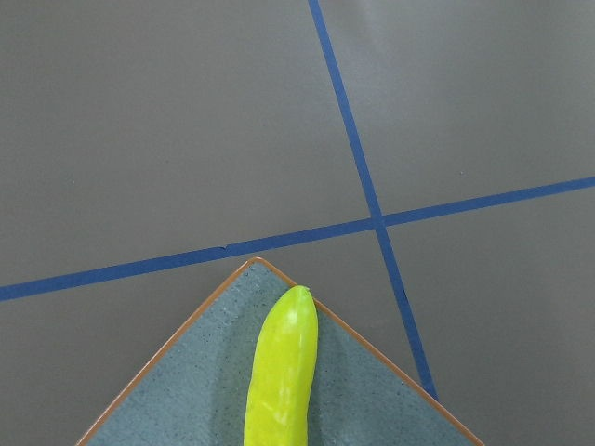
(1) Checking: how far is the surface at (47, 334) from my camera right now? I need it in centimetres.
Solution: 30.1 centimetres
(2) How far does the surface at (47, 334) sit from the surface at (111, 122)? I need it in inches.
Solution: 6.7 inches
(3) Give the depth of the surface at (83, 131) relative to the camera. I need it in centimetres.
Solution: 34.7 centimetres
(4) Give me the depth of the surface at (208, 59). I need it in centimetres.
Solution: 38.8 centimetres
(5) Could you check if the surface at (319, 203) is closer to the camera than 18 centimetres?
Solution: No
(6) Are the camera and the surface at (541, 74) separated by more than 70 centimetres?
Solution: No
